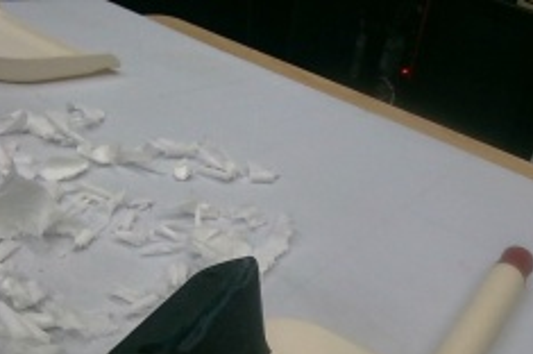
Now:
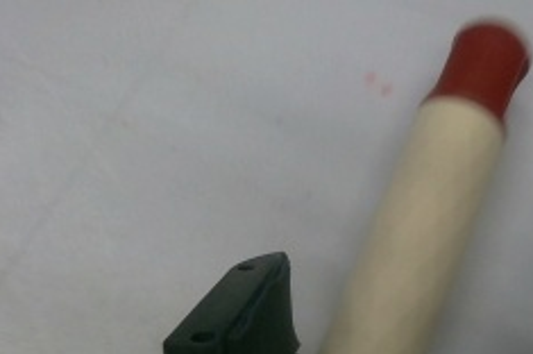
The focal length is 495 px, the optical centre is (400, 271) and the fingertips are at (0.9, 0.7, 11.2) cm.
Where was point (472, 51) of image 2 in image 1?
[512, 251]
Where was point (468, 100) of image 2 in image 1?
[511, 265]
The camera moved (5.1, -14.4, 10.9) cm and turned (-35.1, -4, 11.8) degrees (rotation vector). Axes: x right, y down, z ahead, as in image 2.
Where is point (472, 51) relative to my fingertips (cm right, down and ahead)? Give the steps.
In image 1: (512, 251)
Lens distortion: small
Without the rotation = (512, 251) rotated by (35.1, 4, -11.8) degrees = (540, -148)
Shift in y = -148 − 51 = -199 px
Pixels from centre = -148 − 271 = -419 px
Depth = (focal length × move down − pixels from centre × move ahead) / shift = (495 × (-14.4) − (-419) × 10.9) / (-199) = (-7128 − (-4567.1)) / (-199) = -2560.9 / (-199) = 12.9 cm
Right of the camera = (x − centre x) × depth / focal length = (472 − 400) × 12.9 / 495 = 1.9 cm
Down from the camera = (y − centre y) × depth / focal length = (51 − 271) × 12.9 / 495 = -5.7 cm
From the fingertips = (right, down, depth) − fingertips = (1.9, -5.7, 12.9) − (0.9, 0.7, 11.2) = (1.0, -6.4, 1.7) cm
Between the fingers? no
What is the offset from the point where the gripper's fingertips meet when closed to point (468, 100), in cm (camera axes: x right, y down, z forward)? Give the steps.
In image 1: (511, 265)
Lens distortion: small
Without the rotation = (511, 265) rotated by (35.1, 4, -11.8) degrees = (540, -125)
Shift in y = -125 − 100 = -225 px
Pixels from centre = -125 − 271 = -396 px
Depth = (focal length × move down − pixels from centre × move ahead) / shift = (495 × (-14.4) − (-396) × 10.9) / (-225) = (-7128 − (-4316.4)) / (-225) = -2811.6 / (-225) = 12.5 cm
Right of the camera = (x − centre x) × depth / focal length = (468 − 400) × 12.5 / 495 = 1.7 cm
Down from the camera = (y − centre y) × depth / focal length = (100 − 271) × 12.5 / 495 = -4.3 cm
From the fingertips = (right, down, depth) − fingertips = (1.7, -4.3, 12.5) − (0.9, 0.7, 11.2) = (0.8, -5.0, 1.3) cm
Between the fingers? no
